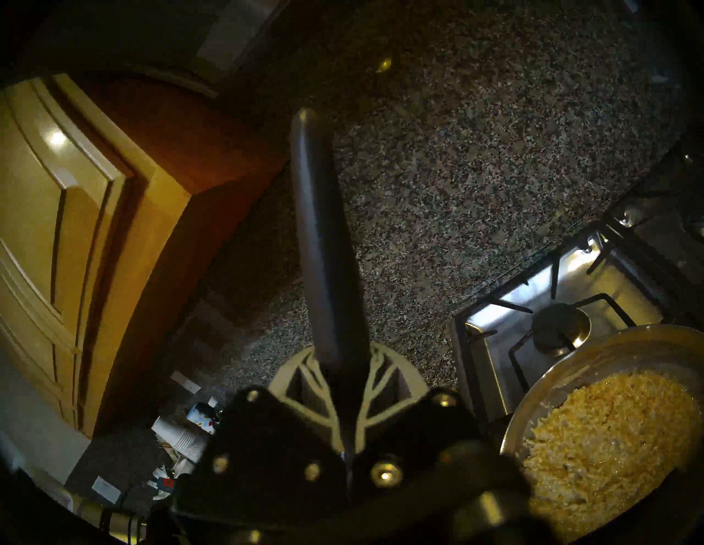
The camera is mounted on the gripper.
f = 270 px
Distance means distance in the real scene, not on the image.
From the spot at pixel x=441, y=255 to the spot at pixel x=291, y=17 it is 48.8 cm.
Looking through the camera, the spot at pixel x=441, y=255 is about 53.0 cm away.
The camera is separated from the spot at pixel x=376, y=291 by 59.2 cm.
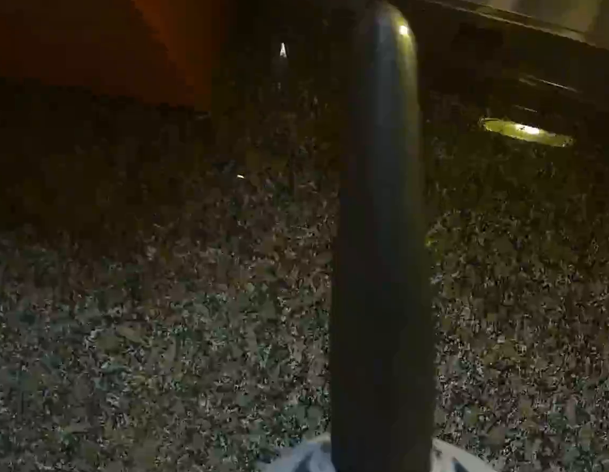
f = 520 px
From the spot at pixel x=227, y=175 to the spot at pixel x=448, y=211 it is 23.4 cm.
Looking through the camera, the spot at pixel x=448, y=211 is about 54.0 cm away.
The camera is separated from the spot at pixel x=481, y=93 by 55.5 cm.
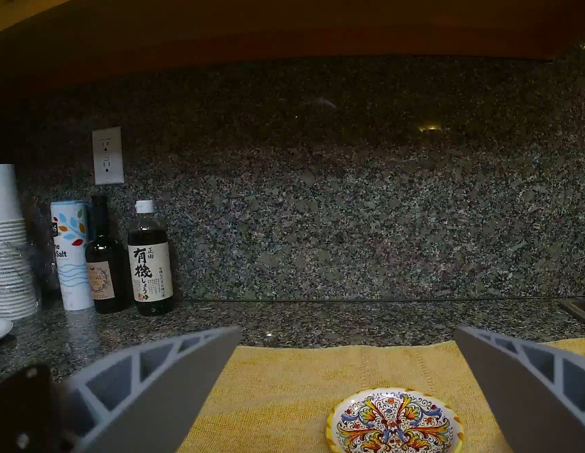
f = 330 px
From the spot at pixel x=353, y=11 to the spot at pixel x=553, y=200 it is 48.3 cm.
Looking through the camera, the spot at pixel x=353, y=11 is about 43.2 cm away.
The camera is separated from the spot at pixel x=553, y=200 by 53.3 cm.
